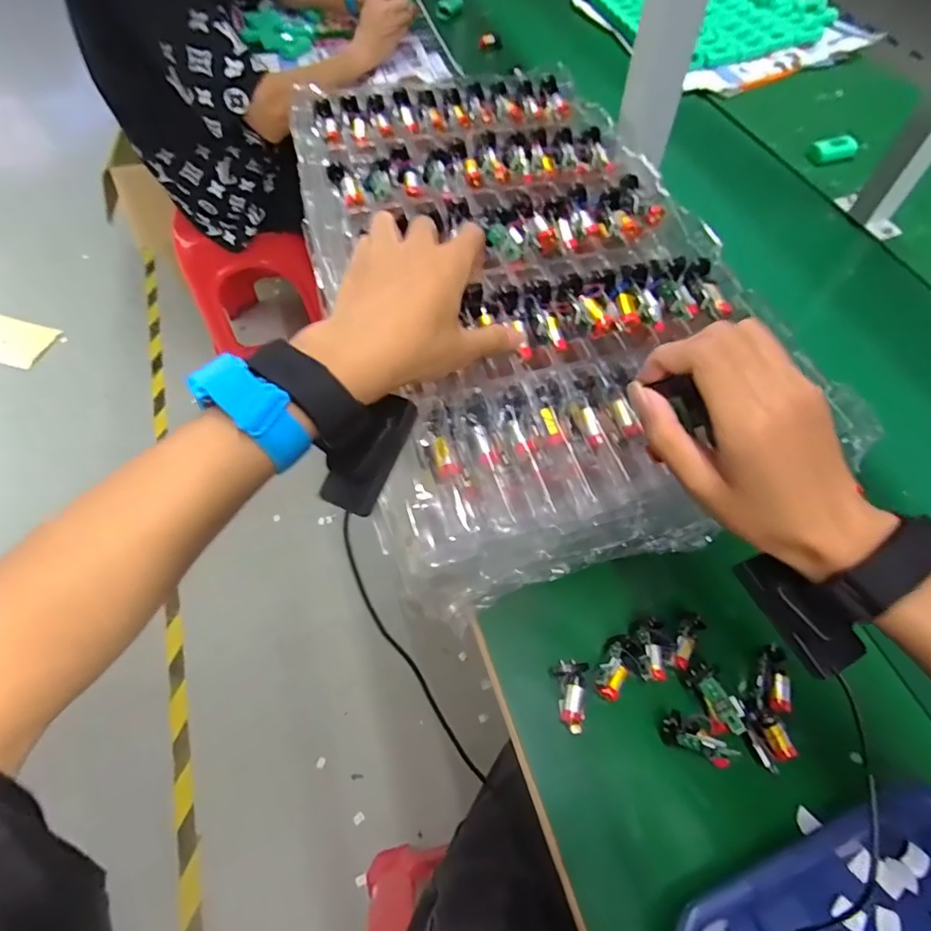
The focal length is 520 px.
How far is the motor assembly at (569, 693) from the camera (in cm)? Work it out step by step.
Edge pixels: (574, 660), (569, 732)
True size ~ 6.1 cm
Size in the image = sqrt((574 - 569)**2 + (732 - 660)**2) = 72 px
Depth = focal length * true size / size in the image = 520 * 6.1 / 72 = 44.1 cm
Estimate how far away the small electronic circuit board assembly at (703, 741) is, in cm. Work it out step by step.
Edge pixels: (661, 719), (740, 756)
True size ~ 7.0 cm
Size in the image = sqrt((740 - 661)**2 + (756 - 719)**2) = 87 px
Depth = focal length * true size / size in the image = 520 * 7.0 / 87 = 41.8 cm
